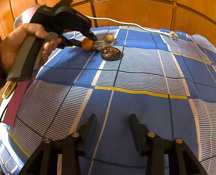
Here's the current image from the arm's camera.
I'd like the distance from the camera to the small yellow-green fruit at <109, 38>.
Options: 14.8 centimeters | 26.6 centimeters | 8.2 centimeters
26.6 centimeters
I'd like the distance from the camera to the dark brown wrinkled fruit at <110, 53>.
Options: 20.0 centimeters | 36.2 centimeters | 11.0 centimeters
20.0 centimeters
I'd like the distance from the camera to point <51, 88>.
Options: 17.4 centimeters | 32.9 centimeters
17.4 centimeters
